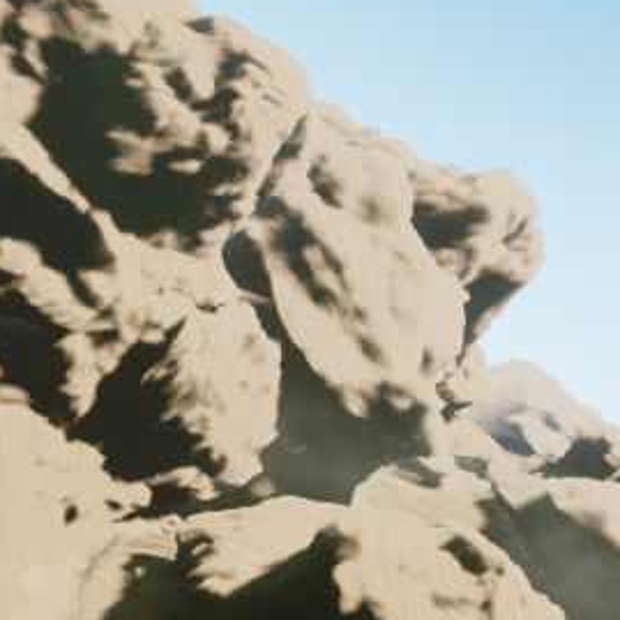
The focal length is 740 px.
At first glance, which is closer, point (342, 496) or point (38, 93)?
point (38, 93)

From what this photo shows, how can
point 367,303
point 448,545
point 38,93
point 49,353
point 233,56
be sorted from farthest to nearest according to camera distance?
point 367,303 → point 233,56 → point 38,93 → point 49,353 → point 448,545

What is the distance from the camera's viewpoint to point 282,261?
8168cm

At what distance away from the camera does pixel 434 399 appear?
7425 centimetres

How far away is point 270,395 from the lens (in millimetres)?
69005

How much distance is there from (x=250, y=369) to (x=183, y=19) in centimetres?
2969

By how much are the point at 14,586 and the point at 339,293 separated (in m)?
46.4

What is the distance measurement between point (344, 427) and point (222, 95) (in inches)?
1276

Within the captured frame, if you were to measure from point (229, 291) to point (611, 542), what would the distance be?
4227 cm

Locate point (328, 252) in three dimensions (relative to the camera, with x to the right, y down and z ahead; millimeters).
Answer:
(2607, -5557, 82932)

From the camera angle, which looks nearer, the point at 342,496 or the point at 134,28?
the point at 134,28

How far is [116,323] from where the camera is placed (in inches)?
2173

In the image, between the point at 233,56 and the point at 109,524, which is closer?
the point at 109,524

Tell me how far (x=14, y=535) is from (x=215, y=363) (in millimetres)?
21310

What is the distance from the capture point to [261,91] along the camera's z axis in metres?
63.4

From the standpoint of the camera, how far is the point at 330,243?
83.0m

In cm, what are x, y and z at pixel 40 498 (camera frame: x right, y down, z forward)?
(-1623, 1200, 4744)

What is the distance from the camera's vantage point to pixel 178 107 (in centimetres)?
5981

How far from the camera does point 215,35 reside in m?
67.1

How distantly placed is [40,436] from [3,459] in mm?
13254

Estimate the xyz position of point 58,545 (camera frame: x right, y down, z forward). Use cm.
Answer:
(-1558, 1517, 4798)

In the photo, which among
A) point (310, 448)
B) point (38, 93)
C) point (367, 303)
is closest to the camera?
point (38, 93)

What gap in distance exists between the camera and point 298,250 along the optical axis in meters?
83.5
